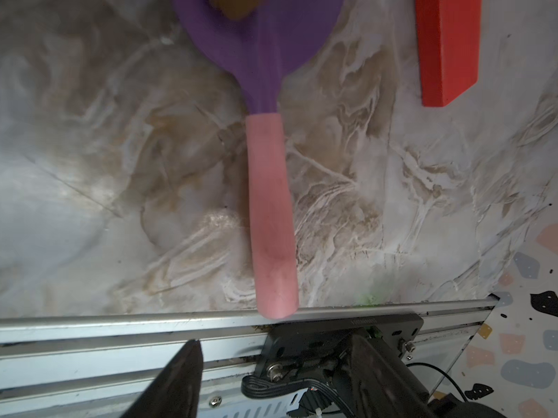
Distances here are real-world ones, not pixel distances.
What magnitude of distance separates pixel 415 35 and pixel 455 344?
42.7 cm

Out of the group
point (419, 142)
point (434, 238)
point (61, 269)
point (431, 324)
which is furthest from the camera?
point (431, 324)

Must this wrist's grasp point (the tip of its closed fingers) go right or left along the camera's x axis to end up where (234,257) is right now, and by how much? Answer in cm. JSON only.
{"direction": "left", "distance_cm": 2.6}

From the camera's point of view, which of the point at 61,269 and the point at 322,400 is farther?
the point at 322,400

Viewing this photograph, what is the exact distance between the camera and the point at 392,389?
2.52 inches

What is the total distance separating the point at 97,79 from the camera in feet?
0.291

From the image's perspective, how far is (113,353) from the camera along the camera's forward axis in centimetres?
13.2

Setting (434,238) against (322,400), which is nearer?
(434,238)

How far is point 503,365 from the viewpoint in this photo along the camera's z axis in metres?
0.358

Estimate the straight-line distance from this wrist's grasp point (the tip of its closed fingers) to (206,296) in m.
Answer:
0.067

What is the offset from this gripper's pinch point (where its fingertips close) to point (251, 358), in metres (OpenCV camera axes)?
(-0.021, 0.060, 0.093)

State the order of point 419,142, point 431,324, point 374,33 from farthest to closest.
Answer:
point 431,324 → point 419,142 → point 374,33

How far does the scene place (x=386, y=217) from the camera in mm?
186

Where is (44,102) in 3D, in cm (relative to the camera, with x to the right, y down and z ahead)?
(-8.4, -3.6, 8.5)

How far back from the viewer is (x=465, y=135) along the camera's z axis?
18.8 centimetres

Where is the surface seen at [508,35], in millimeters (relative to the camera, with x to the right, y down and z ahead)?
(157, -111, 168)

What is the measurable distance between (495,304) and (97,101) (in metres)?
0.537

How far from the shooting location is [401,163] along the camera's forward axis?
0.559ft

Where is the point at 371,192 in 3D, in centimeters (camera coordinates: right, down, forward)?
(6.6, -1.1, 16.9)

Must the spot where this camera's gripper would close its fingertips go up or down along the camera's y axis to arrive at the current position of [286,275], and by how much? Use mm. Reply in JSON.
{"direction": "up", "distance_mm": 21}

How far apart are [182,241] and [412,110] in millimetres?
161

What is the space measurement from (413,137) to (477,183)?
11.1 centimetres

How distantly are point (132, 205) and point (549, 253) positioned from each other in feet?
1.690

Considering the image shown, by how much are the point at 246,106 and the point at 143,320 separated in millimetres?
124

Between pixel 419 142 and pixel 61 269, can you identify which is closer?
pixel 61 269

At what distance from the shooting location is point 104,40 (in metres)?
0.086

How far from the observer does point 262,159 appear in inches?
4.29
